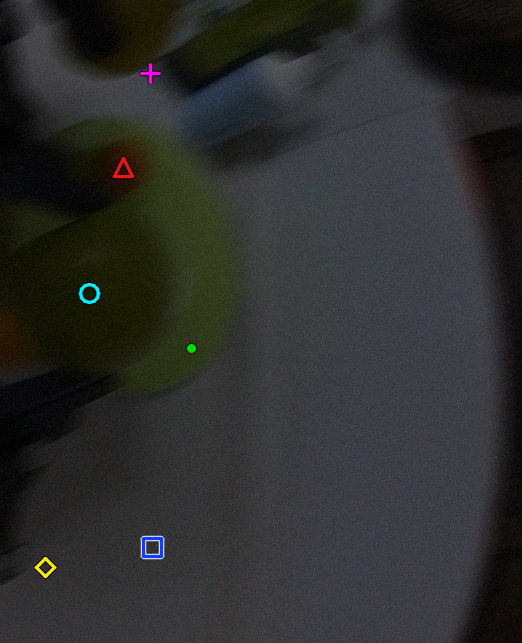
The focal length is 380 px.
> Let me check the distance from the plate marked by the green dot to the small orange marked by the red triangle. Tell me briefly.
Approximately 156 mm.
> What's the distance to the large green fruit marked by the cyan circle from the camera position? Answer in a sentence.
I'd estimate 86 mm.
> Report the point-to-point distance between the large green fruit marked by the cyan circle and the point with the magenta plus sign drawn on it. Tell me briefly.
About 353 mm apart.
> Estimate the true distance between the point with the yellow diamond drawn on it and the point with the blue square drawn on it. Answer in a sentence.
It's about 101 mm.
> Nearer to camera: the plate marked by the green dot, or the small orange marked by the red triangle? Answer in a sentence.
The small orange sits closer.
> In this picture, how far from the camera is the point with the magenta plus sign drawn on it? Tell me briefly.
326 mm from the camera.
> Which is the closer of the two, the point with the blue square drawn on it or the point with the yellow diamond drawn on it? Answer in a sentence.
The point with the yellow diamond drawn on it, by the look of it.
